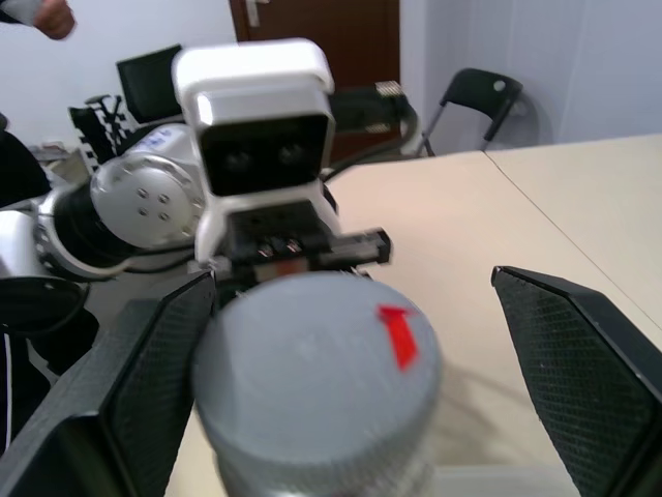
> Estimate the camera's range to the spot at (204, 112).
It's roughly 4.6 in from the lens.
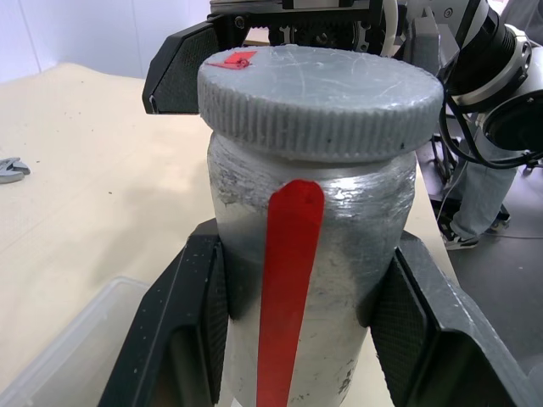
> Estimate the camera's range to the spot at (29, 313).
It's roughly 9.2 in from the lens.
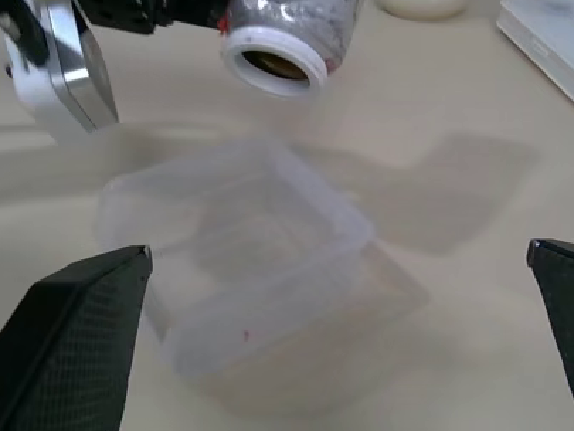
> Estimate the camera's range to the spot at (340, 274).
It's roughly 10.5 in from the lens.
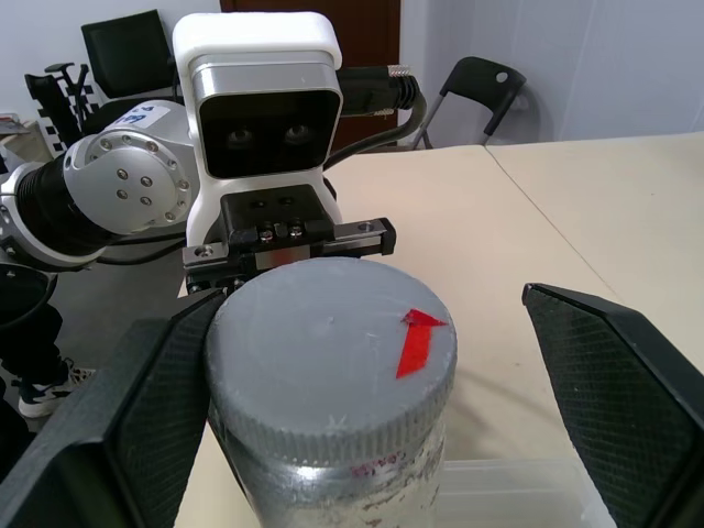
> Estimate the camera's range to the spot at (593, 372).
It's roughly 3.0 in from the lens.
